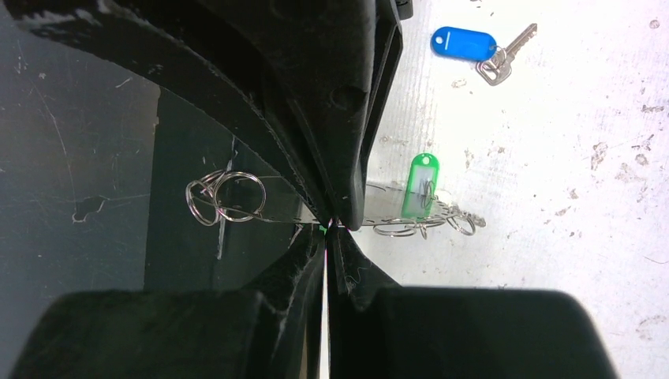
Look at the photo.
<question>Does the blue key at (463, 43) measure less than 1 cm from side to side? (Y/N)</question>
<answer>N</answer>
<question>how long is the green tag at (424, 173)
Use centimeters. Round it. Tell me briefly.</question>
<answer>Approximately 5 cm.</answer>
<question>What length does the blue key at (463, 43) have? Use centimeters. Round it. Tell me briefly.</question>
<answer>It measures roughly 5 cm.</answer>
